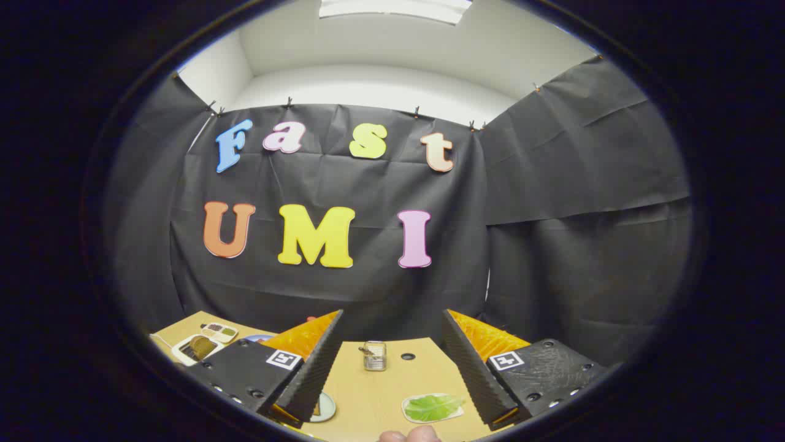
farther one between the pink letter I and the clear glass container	the pink letter I
